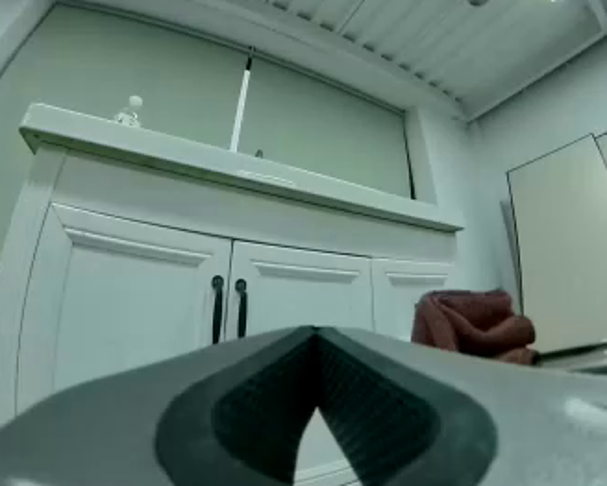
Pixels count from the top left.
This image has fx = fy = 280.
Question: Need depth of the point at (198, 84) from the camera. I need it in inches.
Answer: 69.5

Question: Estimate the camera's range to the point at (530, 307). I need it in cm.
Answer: 198.7

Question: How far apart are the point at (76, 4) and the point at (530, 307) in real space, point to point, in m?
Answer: 4.541

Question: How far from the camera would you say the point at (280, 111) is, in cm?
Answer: 203.1

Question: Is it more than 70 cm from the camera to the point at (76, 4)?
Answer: Yes

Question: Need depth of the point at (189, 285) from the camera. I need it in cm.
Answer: 42.8

